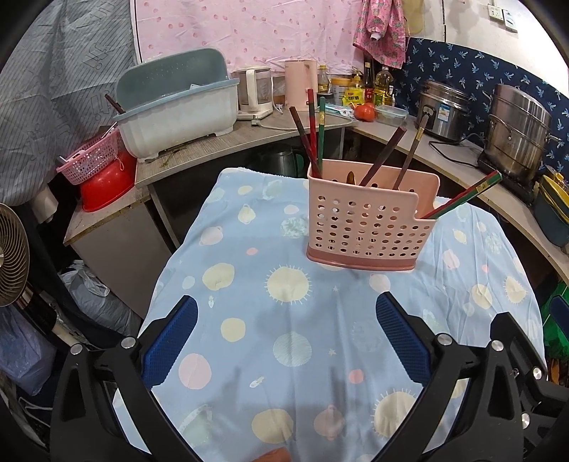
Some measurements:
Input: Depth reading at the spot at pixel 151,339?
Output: 64 mm
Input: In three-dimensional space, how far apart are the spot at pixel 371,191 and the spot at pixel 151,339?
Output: 244 mm
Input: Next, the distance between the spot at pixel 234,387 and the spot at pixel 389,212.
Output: 283 mm
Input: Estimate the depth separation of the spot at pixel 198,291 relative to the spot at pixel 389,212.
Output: 54 mm
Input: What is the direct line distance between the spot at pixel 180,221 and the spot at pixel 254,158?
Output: 419 mm
